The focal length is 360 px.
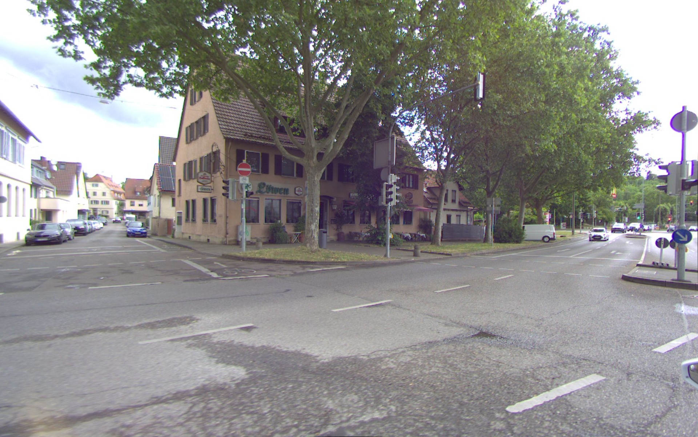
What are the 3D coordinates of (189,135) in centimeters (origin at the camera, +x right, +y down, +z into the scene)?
(-1251, -633, 2756)

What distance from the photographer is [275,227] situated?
77.8 ft

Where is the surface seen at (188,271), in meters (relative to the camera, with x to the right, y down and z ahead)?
(-4.94, 1.47, 10.84)

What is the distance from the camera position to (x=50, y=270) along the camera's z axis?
10.8 m

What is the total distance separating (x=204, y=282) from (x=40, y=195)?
1853 inches

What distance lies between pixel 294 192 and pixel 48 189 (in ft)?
138

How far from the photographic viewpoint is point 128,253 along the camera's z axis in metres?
15.6

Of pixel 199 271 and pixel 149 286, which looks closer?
pixel 149 286

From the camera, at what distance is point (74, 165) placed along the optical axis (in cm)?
5758

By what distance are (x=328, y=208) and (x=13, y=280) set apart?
1988 centimetres

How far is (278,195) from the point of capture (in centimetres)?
2483

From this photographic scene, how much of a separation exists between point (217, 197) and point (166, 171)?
18457 millimetres

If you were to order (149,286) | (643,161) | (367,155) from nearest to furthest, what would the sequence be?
(149,286), (367,155), (643,161)

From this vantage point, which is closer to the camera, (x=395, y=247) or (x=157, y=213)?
(x=395, y=247)

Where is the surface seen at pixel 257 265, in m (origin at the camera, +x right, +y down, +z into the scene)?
(-3.24, 1.47, 12.33)

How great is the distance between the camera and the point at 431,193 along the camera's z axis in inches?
1447

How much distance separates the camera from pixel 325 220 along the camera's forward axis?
2742 cm

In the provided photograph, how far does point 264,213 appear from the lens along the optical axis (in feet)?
96.9

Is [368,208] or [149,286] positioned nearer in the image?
[149,286]

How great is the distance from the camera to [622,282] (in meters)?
9.63

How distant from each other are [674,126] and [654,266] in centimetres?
576

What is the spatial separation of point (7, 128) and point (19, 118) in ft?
3.59

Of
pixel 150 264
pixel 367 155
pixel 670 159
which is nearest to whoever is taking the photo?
pixel 670 159
